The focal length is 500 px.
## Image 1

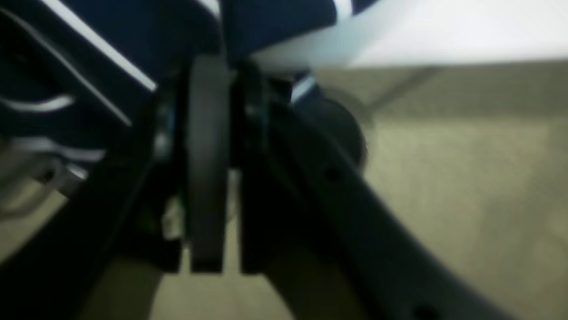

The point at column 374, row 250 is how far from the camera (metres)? 0.07 m
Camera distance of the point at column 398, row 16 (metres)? 0.18 m
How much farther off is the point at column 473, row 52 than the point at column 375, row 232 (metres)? 0.11 m
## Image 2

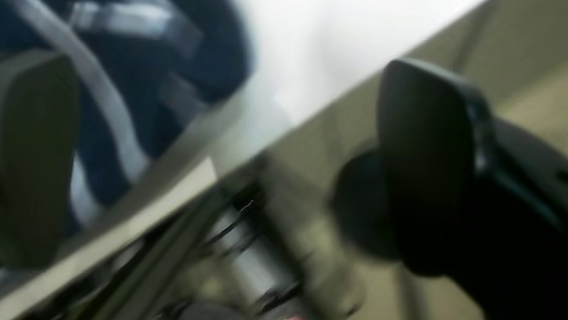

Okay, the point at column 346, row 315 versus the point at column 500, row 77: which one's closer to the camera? the point at column 500, row 77
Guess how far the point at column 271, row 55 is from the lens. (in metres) 0.19 m
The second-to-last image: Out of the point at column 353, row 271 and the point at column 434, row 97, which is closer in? the point at column 353, row 271
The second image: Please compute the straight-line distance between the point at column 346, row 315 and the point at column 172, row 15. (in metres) 0.96 m
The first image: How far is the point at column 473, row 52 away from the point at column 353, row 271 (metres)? 0.14 m
